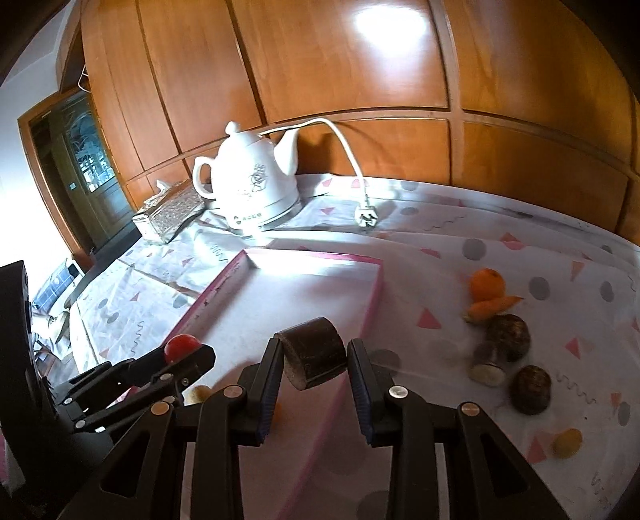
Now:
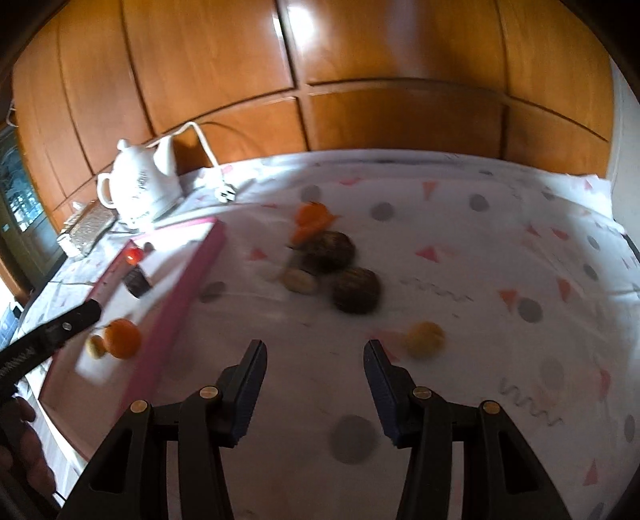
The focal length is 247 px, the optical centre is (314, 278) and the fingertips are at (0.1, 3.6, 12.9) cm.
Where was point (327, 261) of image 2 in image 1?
[510, 353]
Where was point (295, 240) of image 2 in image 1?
[473, 313]
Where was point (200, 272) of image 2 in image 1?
[365, 332]
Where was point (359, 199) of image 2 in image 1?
[521, 268]
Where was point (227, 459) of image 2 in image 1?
out of view
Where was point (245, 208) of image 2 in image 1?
[397, 246]
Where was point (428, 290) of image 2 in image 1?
[572, 389]
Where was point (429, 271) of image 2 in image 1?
[573, 368]
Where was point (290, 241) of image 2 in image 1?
[465, 311]
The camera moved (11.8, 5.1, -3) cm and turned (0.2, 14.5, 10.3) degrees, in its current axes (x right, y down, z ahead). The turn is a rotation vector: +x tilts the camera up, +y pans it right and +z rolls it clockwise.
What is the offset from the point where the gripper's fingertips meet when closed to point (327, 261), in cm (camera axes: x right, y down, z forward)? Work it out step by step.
Match in image 1: (510, 353)
Lens distortion: too large to triangulate
Depth ≈ 21.9 cm
Right of the camera = (x - centre x) · depth / focal length = (327 - 314) · 21.9 / 247 = 1.2 cm
Down from the camera = (y - centre y) · depth / focal length = (261 - 278) · 21.9 / 247 = -1.5 cm
Offset = (right, down, depth) - fingertips = (1.2, -1.5, 21.9) - (0.1, 3.6, 12.9) = (1.1, -5.1, 9.0) cm
Between the fingers? no
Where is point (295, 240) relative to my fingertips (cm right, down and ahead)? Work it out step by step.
Match in image 1: (473, 313)
Lens distortion: too large to triangulate
Depth ≈ 24.9 cm
Right of the camera = (x - centre x) · depth / focal length = (295 - 314) · 24.9 / 247 = -1.9 cm
Down from the camera = (y - centre y) · depth / focal length = (240 - 278) · 24.9 / 247 = -3.8 cm
Offset = (right, down, depth) - fingertips = (-1.9, -3.8, 24.9) - (0.1, 3.6, 12.9) = (-2.0, -7.4, 12.0) cm
Between the fingers? no
